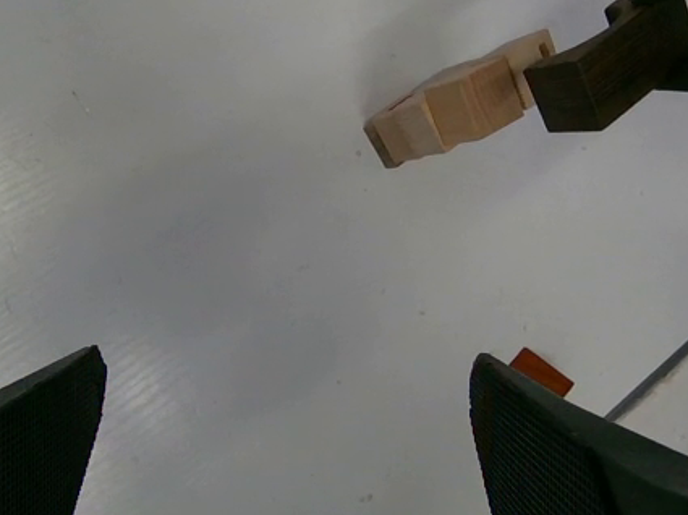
required lateral move for the dark brown block at (612, 63) = right
the dark brown block at (612, 63) depth along approach from the gripper tips (millimeters) = 135
